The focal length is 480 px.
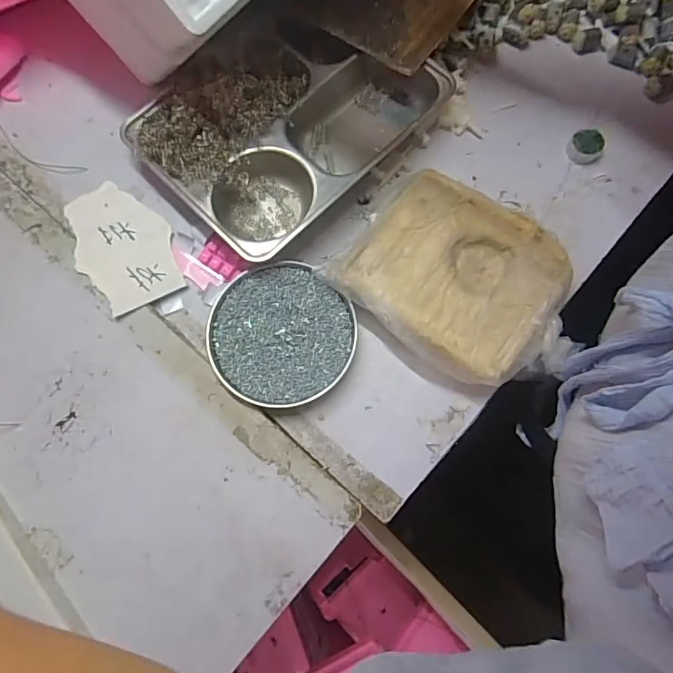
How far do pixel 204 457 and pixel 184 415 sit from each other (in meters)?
0.043

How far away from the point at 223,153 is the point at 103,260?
0.523 ft

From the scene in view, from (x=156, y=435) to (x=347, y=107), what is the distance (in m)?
0.395

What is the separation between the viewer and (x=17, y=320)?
18.17 inches

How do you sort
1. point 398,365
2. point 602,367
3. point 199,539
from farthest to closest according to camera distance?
point 398,365 > point 199,539 > point 602,367

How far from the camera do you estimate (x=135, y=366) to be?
0.449 metres

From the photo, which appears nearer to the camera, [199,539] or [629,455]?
[629,455]

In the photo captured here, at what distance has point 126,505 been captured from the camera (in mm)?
414

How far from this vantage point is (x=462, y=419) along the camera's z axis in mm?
434

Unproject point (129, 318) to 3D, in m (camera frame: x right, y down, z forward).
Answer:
(-0.199, -0.018, 0.459)

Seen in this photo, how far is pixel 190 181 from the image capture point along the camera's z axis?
0.464 meters

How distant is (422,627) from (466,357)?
493 mm

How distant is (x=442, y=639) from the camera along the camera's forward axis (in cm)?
66.6

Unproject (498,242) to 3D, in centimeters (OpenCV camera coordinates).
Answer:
(15.6, -9.0, 45.6)

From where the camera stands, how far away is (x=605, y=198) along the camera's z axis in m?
0.489

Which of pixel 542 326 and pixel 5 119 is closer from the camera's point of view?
pixel 542 326

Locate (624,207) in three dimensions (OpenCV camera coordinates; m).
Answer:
(0.295, -0.132, 0.485)

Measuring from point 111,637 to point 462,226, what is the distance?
0.468m

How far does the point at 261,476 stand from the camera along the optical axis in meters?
0.417

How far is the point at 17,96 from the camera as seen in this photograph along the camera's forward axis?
536mm

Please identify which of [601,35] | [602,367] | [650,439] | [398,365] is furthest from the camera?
[601,35]

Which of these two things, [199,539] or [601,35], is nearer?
[199,539]

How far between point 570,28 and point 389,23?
0.207 metres
